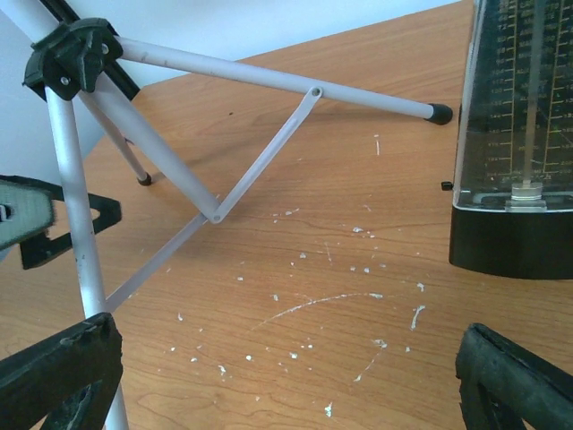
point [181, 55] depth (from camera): 24 centimeters
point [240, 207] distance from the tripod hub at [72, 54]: 24 centimeters
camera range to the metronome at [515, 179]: 19 centimeters
